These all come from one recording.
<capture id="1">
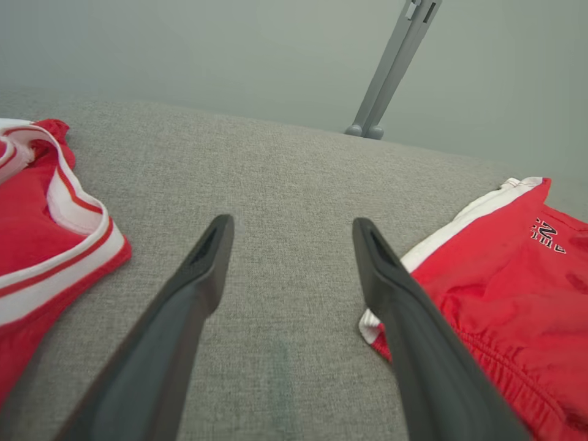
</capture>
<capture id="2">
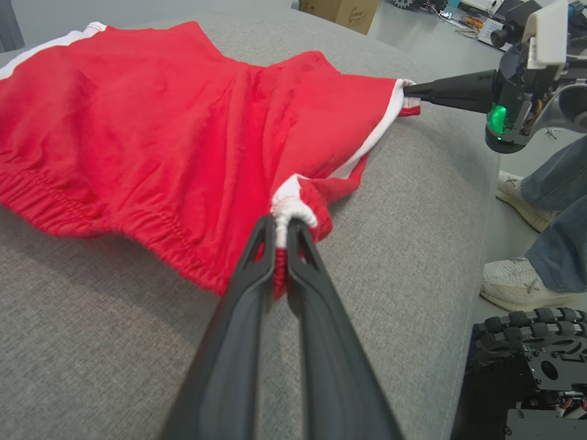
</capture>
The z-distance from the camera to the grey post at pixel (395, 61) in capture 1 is 21.4 inches.
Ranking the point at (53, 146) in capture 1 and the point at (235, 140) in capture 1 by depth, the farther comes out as the point at (235, 140) in capture 1.
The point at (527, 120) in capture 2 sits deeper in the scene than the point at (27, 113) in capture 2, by 3.5 inches.
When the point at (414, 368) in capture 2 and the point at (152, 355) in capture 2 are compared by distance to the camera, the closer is the point at (152, 355) in capture 2.
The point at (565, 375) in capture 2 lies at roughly 14.4 inches from the camera.
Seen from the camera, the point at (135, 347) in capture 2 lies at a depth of 4.5 inches.
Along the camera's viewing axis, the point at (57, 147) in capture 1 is 6.5 inches out.
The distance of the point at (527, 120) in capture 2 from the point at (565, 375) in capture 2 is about 13.0 inches.
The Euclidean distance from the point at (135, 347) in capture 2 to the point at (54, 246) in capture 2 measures 2.4 inches.
